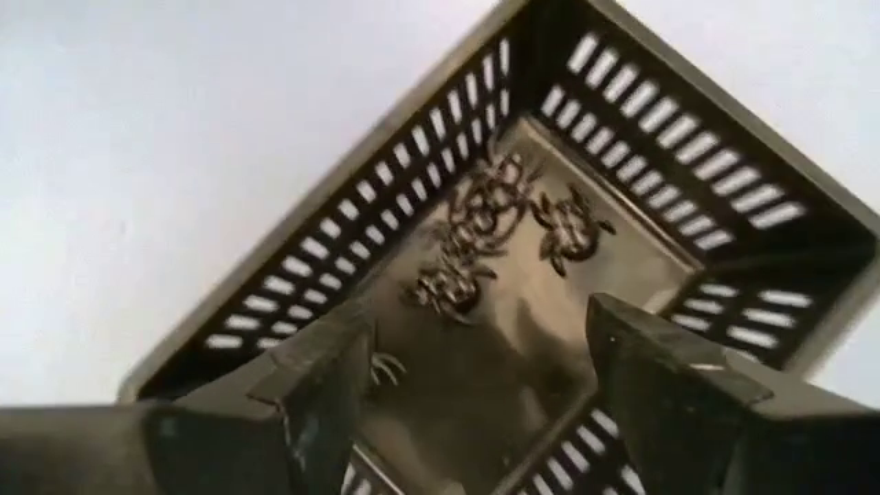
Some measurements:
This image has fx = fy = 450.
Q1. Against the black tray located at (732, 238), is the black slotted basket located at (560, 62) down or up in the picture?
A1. up

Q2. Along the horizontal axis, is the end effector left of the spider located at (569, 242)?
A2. Yes.

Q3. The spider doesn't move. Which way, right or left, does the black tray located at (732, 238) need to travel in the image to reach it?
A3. left

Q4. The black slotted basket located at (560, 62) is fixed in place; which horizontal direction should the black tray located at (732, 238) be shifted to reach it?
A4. left

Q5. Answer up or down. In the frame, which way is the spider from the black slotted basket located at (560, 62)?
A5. down

